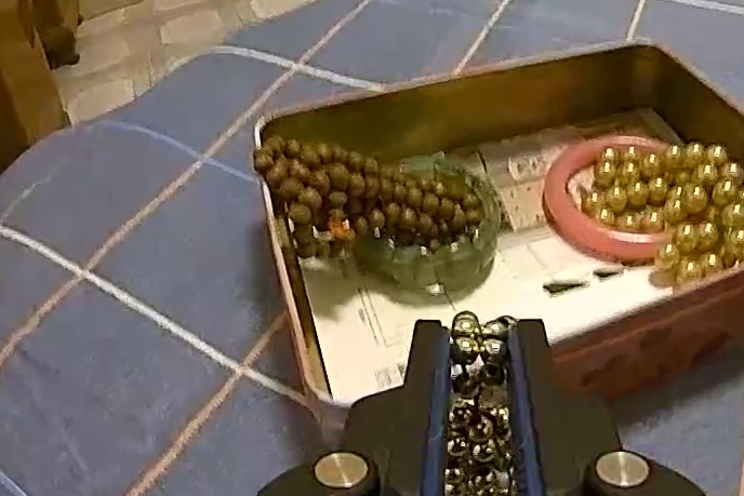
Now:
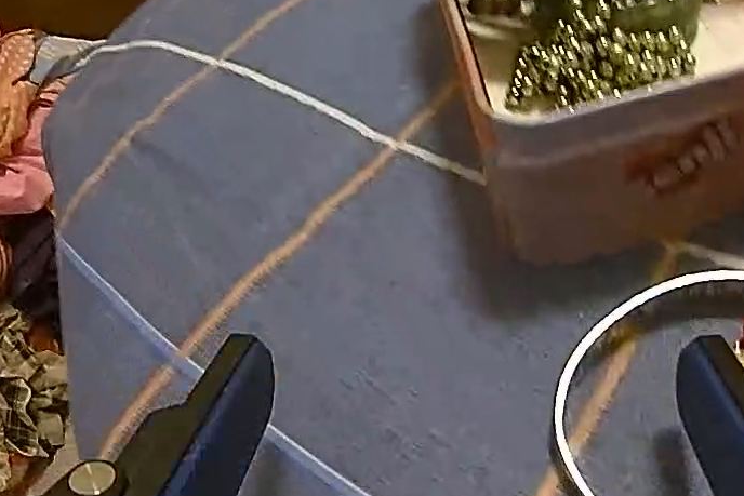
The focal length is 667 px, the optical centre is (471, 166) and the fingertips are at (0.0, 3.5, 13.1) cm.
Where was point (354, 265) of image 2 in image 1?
[215, 480]
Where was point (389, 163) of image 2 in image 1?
[237, 388]
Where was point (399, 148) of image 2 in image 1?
[244, 374]
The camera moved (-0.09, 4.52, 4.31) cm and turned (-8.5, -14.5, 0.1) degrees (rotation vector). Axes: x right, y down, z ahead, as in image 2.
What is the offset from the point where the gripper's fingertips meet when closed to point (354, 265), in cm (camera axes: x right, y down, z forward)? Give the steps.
Same point in image 1: (215, 480)
Lens distortion: too large to triangulate
Depth ≈ 16.7 cm
Right of the camera = (x - centre x) * depth / focal length = (354 - 471) * 16.7 / 667 = -2.9 cm
Down from the camera = (y - centre y) * depth / focal length = (265 - 166) * 16.7 / 667 = 2.5 cm
From the fingertips = (right, down, depth) - fingertips = (-2.9, 2.5, 16.7) - (0.0, 3.5, 13.1) = (-2.9, -1.0, 3.6) cm
Is that point where the fingertips would close? no
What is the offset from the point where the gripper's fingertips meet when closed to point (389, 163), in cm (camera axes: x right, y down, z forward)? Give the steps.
Same point in image 1: (237, 388)
Lens distortion: too large to triangulate
Depth ≈ 19.5 cm
Right of the camera = (x - centre x) * depth / focal length = (389 - 471) * 19.5 / 667 = -2.4 cm
Down from the camera = (y - centre y) * depth / focal length = (163 - 166) * 19.5 / 667 = -0.1 cm
From the fingertips = (right, down, depth) - fingertips = (-2.4, -0.1, 19.5) - (0.0, 3.5, 13.1) = (-2.4, -3.6, 6.4) cm
Is that point where the fingertips would close? no
